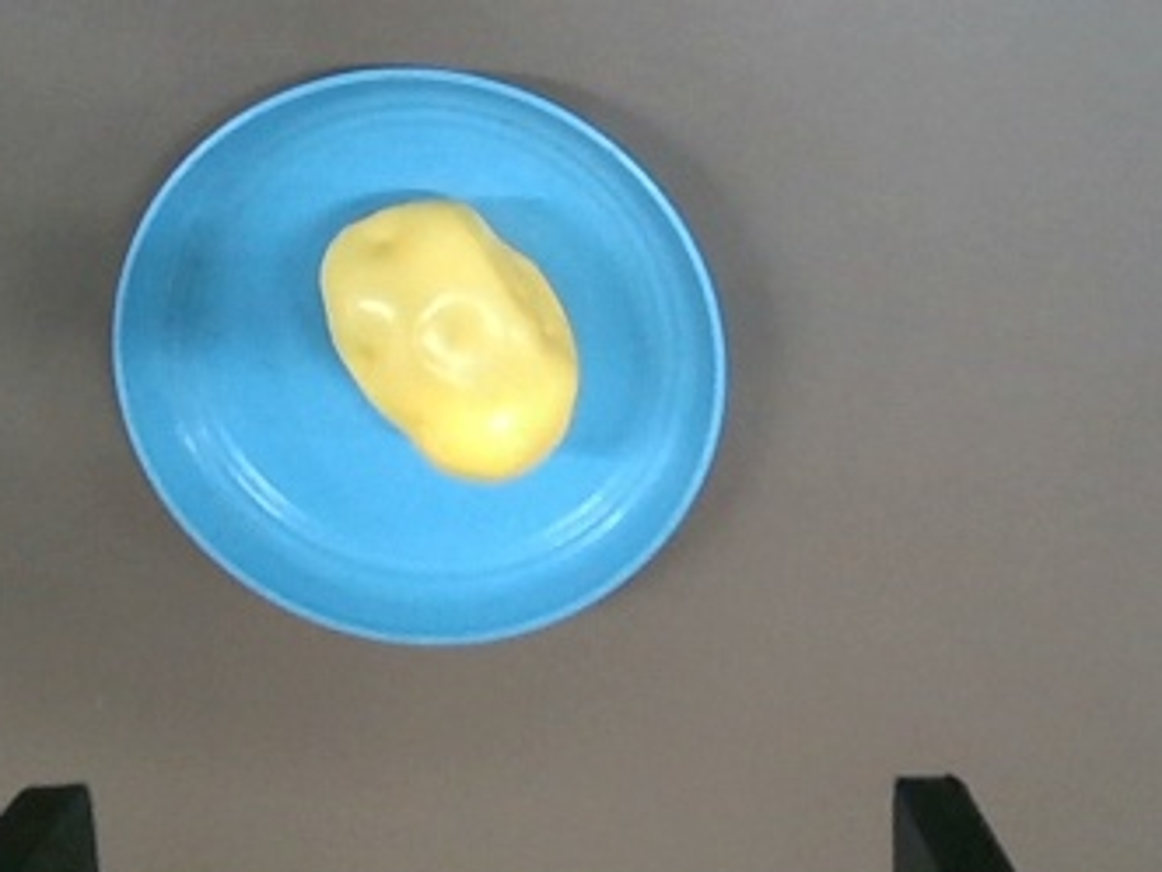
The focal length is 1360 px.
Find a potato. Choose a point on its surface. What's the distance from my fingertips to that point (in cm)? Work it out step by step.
Where the fingertips would meet: pixel (496, 807), depth: about 16.4 cm
Potato: pixel (446, 341), depth: about 40.2 cm
Forward = object depth - fingertip depth = 40.2 - 16.4 = 23.8 cm
Right of the fingertips: about -3.0 cm
Down from the fingertips: about -5.2 cm
Total distance = sqrt(forward^2 + right^2 + down^2) = sqrt(23.8^2 + (-3.0)^2 + (-5.2)^2) = 24.5 cm
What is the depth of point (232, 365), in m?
0.45
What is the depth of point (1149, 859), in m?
0.51
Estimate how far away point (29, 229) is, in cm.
44.8
